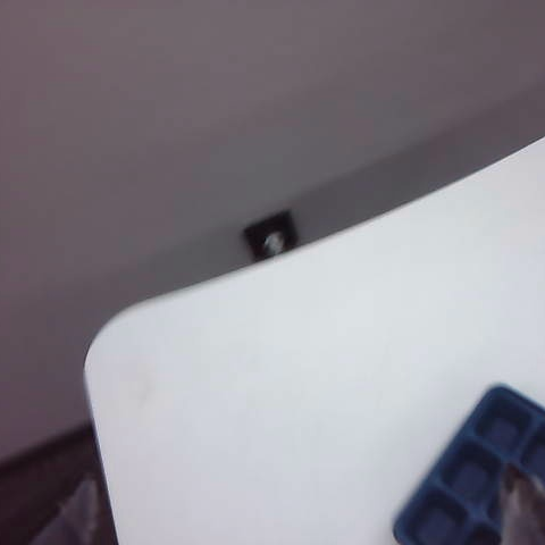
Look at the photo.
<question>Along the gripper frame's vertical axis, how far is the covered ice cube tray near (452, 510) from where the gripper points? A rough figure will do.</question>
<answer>19cm down.</answer>
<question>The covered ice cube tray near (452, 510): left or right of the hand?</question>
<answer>Right.</answer>
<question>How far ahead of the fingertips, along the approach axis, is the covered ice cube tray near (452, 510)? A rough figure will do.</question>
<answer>13cm.</answer>
